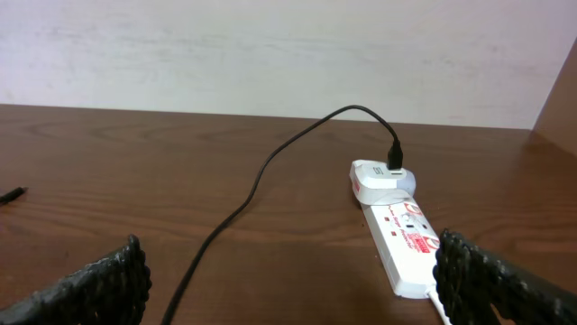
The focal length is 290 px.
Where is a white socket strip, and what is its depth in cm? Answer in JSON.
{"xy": [403, 238], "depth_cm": 29.9}
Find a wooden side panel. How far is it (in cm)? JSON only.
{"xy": [558, 100], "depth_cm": 56.8}
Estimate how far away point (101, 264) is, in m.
0.08
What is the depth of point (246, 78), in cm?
58.0
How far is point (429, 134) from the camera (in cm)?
58.3
